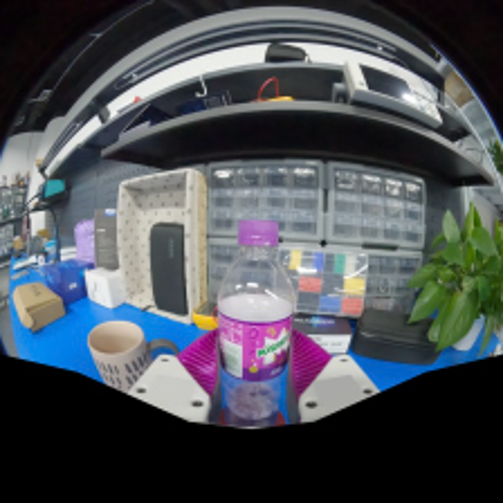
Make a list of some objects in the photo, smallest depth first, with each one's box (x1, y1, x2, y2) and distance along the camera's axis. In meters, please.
1. beige mug: [88, 321, 180, 391]; 0.236 m
2. black case: [350, 310, 440, 364]; 0.261 m
3. cardboard box: [294, 314, 353, 355]; 0.303 m
4. colorful component box: [278, 245, 368, 317]; 0.368 m
5. black speaker: [150, 222, 189, 317]; 0.399 m
6. white box: [85, 267, 126, 308]; 0.418 m
7. white box: [117, 168, 207, 326]; 0.461 m

